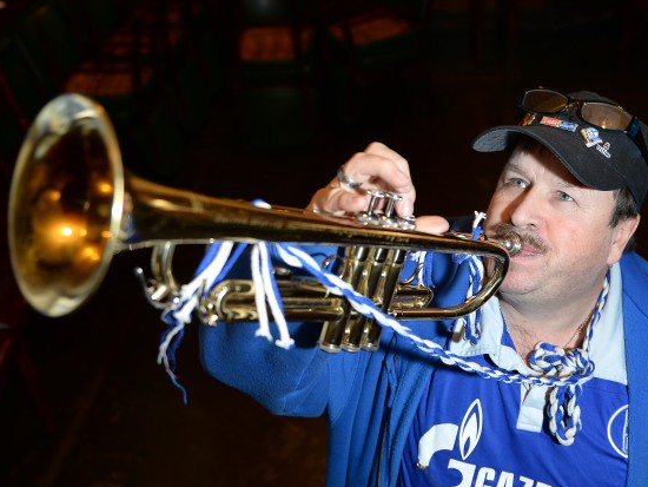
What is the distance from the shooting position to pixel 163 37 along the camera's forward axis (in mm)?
4990

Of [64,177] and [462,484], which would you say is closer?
[64,177]

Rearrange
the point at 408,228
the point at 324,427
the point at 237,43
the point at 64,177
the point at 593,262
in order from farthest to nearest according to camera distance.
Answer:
the point at 237,43 → the point at 324,427 → the point at 593,262 → the point at 408,228 → the point at 64,177

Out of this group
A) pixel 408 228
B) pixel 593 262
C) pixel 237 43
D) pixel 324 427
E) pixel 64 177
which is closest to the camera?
pixel 64 177

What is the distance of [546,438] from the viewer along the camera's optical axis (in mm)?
1430

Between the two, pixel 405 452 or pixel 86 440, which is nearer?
pixel 405 452

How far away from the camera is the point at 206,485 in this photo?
9.86ft

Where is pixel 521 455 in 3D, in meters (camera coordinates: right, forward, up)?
(0.44, 1.44, -0.47)

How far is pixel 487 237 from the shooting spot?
1425 mm

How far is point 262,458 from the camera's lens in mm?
3084

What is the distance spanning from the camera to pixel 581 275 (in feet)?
4.72

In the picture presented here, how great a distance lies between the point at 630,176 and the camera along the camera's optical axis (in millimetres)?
1432

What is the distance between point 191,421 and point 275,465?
0.51 meters

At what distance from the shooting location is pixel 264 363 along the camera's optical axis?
133 cm

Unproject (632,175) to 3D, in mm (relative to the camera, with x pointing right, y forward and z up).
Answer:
(682, 1435, 151)

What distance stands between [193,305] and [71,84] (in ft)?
14.0

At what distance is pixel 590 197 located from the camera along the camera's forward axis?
1.42 meters

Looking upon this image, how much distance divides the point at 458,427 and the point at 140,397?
92.5 inches

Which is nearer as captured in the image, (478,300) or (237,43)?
(478,300)

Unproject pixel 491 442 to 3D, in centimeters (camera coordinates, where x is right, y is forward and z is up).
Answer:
(38, 145, -45)

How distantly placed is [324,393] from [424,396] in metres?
0.23

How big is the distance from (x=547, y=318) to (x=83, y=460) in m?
2.47

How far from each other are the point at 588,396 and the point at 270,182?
3.62 metres
